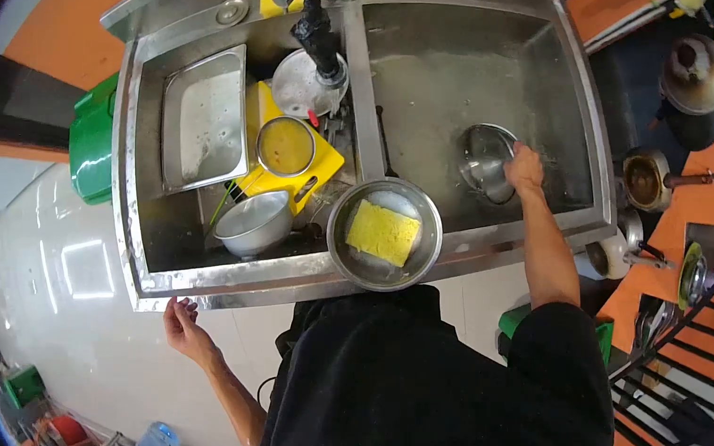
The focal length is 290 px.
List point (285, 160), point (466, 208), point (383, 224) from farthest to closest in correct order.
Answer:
1. point (285, 160)
2. point (466, 208)
3. point (383, 224)

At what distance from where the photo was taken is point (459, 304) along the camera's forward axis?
1.392 metres

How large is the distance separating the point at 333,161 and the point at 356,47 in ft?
0.951

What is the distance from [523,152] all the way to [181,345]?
729 millimetres

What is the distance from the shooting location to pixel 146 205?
535 mm

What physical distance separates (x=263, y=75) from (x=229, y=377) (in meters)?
0.718

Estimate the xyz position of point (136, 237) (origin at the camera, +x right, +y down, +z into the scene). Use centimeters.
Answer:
(-49.7, 3.4, 50.7)

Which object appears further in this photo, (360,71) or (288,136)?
(288,136)

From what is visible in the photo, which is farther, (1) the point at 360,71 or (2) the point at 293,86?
(2) the point at 293,86

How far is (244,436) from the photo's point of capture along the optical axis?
35.0cm

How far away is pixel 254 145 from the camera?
27.25 inches

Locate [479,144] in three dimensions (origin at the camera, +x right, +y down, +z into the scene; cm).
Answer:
(31.3, -20.6, 67.9)

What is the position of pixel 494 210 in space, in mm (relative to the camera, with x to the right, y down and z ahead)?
(320, -29, 621)

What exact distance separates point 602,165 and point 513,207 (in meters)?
0.273

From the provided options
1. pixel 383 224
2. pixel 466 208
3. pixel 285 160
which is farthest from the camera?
pixel 285 160

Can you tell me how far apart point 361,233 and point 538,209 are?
11.99 inches

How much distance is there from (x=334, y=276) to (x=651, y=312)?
1.203 metres

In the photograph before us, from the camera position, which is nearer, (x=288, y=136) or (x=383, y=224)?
(x=383, y=224)

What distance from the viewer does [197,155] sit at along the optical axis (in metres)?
0.673

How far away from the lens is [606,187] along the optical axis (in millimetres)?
509

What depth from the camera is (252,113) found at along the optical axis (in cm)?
71.3

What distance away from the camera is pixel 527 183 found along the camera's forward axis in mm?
443

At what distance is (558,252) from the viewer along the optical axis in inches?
14.13
